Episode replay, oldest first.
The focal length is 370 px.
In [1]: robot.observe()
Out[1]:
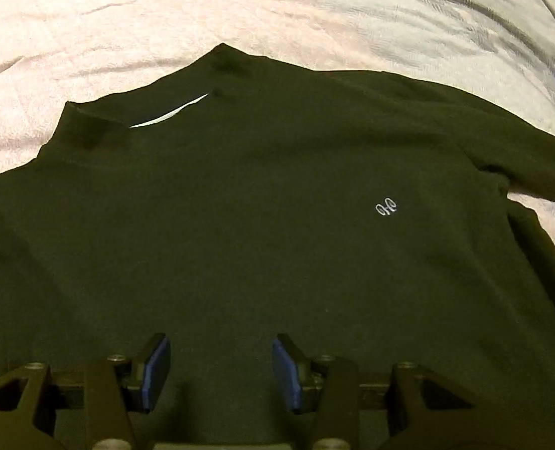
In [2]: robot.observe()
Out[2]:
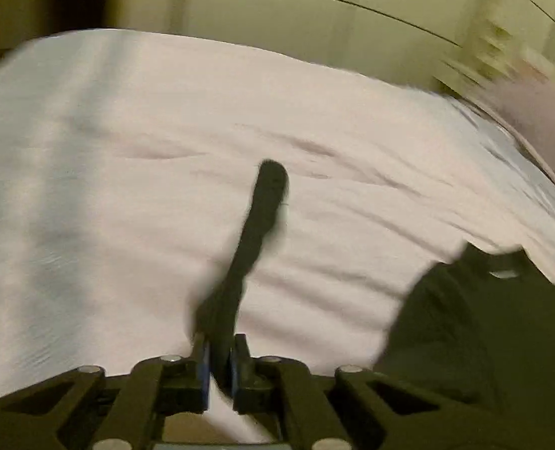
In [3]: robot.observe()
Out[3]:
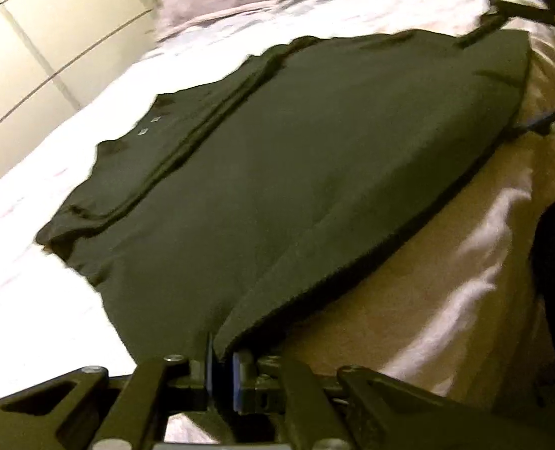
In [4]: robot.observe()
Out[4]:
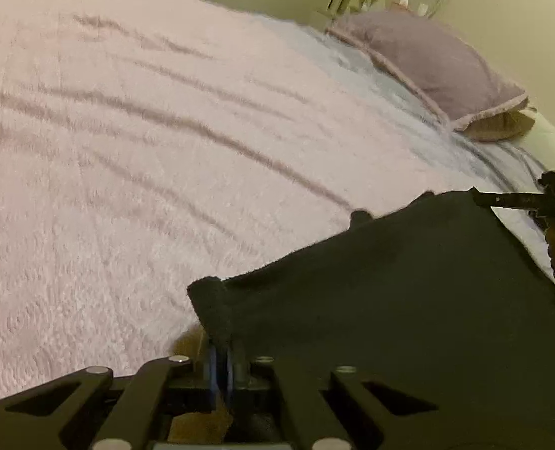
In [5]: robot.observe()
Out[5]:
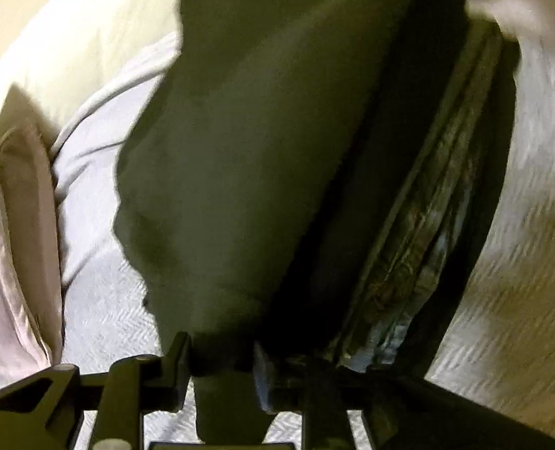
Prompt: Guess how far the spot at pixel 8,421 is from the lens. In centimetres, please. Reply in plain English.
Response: Relative to the camera, the spot at pixel 8,421 sits at a depth of 5.3 centimeters.

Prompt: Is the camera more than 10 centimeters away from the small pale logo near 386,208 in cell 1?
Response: yes

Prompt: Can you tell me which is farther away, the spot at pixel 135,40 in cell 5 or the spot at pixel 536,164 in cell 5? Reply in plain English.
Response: From the camera's viewpoint, the farther of the spot at pixel 135,40 in cell 5 and the spot at pixel 536,164 in cell 5 is the spot at pixel 135,40 in cell 5.

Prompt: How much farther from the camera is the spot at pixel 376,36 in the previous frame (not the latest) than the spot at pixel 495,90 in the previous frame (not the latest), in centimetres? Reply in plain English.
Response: How much farther the spot at pixel 376,36 in the previous frame (not the latest) is than the spot at pixel 495,90 in the previous frame (not the latest) from the camera: 19.1 centimeters.

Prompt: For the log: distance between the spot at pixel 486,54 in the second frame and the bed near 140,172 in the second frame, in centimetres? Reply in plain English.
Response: Straight-line distance, the spot at pixel 486,54 in the second frame to the bed near 140,172 in the second frame: 233.9 centimeters.

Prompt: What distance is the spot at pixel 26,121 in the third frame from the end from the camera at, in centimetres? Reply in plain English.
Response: In camera coordinates, the spot at pixel 26,121 in the third frame from the end has a depth of 185.0 centimeters.

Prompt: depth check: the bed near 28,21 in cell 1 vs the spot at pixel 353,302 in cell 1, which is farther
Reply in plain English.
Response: Of the bed near 28,21 in cell 1 and the spot at pixel 353,302 in cell 1, the one with the larger depth is the bed near 28,21 in cell 1.

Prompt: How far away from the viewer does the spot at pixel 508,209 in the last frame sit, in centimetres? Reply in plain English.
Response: The spot at pixel 508,209 in the last frame appears at a camera distance of 26.5 centimeters.

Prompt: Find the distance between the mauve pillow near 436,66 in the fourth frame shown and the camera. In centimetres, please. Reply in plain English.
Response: The mauve pillow near 436,66 in the fourth frame shown is at a depth of 115.9 centimeters.

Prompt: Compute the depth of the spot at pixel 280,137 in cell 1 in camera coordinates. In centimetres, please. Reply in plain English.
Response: The range from the camera to the spot at pixel 280,137 in cell 1 is 28.2 centimeters.

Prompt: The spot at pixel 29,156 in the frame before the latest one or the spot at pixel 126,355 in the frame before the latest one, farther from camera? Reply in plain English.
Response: For the spot at pixel 29,156 in the frame before the latest one versus the spot at pixel 126,355 in the frame before the latest one, the deeper object is the spot at pixel 29,156 in the frame before the latest one.

